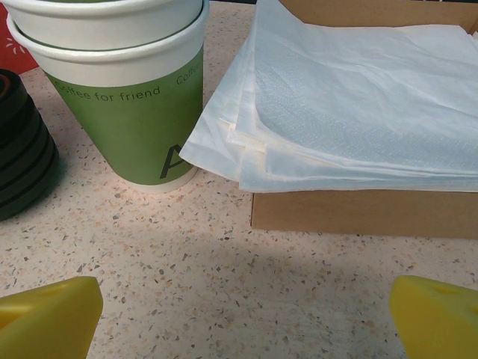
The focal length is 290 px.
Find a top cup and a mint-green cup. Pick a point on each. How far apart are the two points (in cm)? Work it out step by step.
Top cup: at (120, 24), depth ≈ 10.6 cm
Mint-green cup: at (135, 97), depth ≈ 13.3 cm
Offset across the image ≈ 2.0 cm
Depth offset = 13.3 - 10.6 = 2.7 cm
Straight-line distance = √(offset across the image² + depth offset²) = √(2.0² + 2.7²) = 3.4 cm
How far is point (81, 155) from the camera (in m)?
0.223
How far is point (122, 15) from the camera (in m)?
0.104
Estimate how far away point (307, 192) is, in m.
0.144
